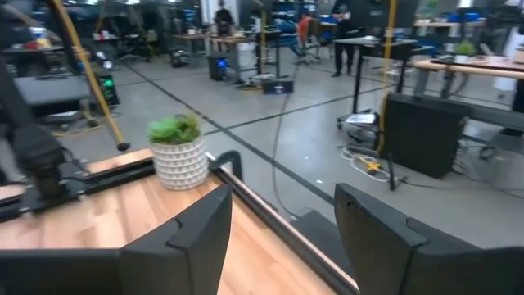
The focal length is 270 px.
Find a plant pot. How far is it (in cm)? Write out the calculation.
Pixel: (181, 159)
Edges: (155, 168), (207, 161)
Size in pixels = sqrt((207 - 155)^2 + (168 - 161)^2) = 52 px
Physical size ≈ 13.0 cm
Depth = focal length * physical size / size in pixels = 270 * 13.0 / 52 = 67.5 cm
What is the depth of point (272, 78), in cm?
494.2
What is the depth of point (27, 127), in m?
0.556
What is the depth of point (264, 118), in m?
3.575
